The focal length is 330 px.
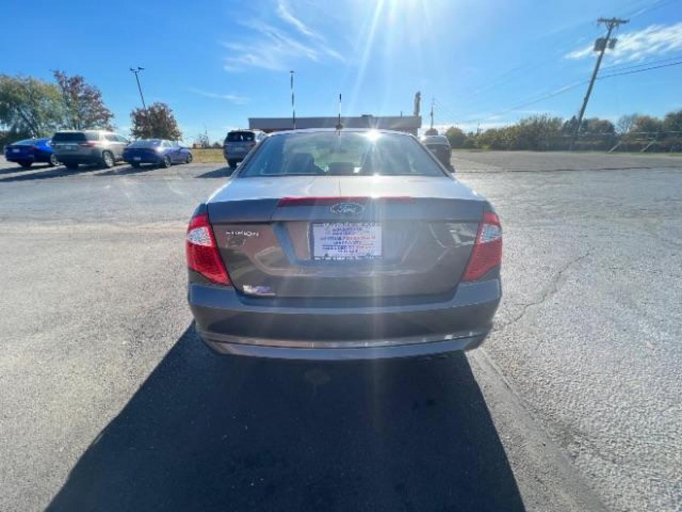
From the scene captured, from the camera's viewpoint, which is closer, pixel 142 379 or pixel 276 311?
pixel 276 311

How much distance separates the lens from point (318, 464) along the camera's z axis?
170cm

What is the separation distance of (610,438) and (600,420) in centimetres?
13

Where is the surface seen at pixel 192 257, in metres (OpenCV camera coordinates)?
(-0.79, 0.01, 1.76)

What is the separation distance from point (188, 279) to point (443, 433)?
1652mm

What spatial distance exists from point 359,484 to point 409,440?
1.26ft

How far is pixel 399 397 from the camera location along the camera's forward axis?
2.14m

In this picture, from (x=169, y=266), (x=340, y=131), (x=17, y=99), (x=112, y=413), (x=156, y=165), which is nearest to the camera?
(x=112, y=413)

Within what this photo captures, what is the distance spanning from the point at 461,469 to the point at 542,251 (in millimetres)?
3970

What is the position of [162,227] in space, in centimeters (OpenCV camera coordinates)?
(-335, -54, 622)

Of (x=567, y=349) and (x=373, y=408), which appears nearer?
(x=373, y=408)

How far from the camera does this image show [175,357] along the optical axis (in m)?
2.54

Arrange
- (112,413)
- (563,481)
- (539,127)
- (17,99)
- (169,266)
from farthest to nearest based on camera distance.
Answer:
(539,127) > (17,99) > (169,266) > (112,413) > (563,481)

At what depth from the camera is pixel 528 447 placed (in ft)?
5.85

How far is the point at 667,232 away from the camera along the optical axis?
5.62 metres

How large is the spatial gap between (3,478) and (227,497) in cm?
114

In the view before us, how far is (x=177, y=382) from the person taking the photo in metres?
2.28

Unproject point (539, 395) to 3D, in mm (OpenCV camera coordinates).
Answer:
(1272, 895, 2131)

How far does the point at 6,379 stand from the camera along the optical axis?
2.32m

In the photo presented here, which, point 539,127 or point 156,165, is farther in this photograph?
point 539,127

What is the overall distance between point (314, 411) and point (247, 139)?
597 inches

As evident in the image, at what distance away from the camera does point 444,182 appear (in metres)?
2.14

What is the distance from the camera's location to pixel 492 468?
1.67 metres
